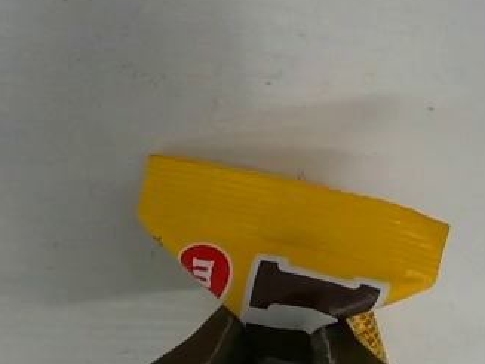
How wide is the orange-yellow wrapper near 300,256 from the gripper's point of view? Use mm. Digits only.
30

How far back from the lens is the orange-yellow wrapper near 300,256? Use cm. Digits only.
11.2

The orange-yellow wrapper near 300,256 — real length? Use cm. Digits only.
5.9

